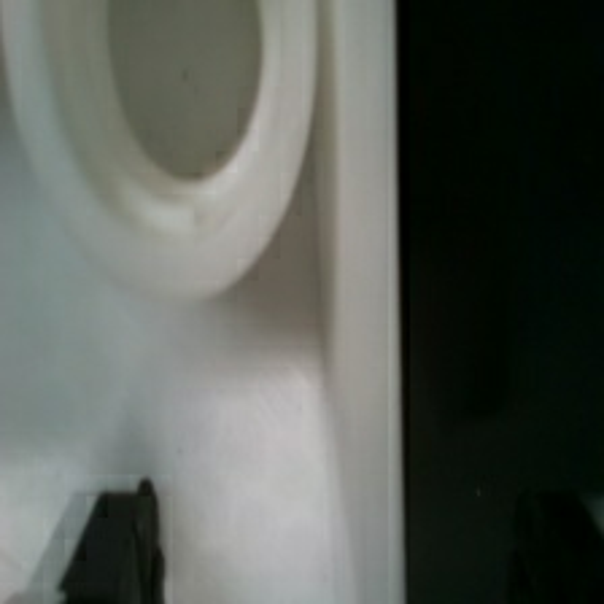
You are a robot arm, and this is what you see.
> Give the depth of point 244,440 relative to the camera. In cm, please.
Close to 8.2cm.
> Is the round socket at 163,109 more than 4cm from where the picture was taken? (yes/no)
yes
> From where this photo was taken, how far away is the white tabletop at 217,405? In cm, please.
The white tabletop at 217,405 sits about 8.0cm away.
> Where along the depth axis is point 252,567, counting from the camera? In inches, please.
3.5in from the camera.
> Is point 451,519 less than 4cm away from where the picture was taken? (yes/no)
no
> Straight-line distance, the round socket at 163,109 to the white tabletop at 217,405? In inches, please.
Looks like 1.2in.
